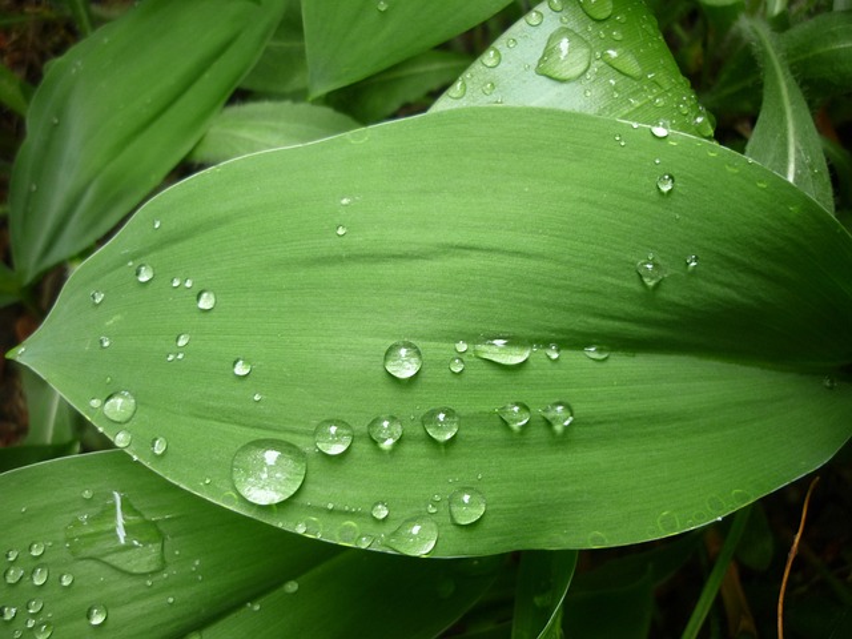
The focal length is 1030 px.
**Question:** distance camera the green leaf @ (787, 125)
Measure in cm.
**Answer:** 18.0 centimeters

**Question:** I need the actual distance from the green leaf @ (787, 125) to the tiny water bead @ (268, 470), not the on-screen one. Measure in cm.
**Answer:** 11.0 centimeters

**Question:** what depth is the tiny water bead @ (268, 470) at
Measure in cm.
**Answer:** 13.4 centimeters

**Question:** How far is it from pixel (408, 470) over to pixel (313, 293) (cm)?
**Answer:** 2.6 centimeters

**Question:** Find the depth of pixel (313, 293). Measure in cm.
**Answer:** 13.6 centimeters

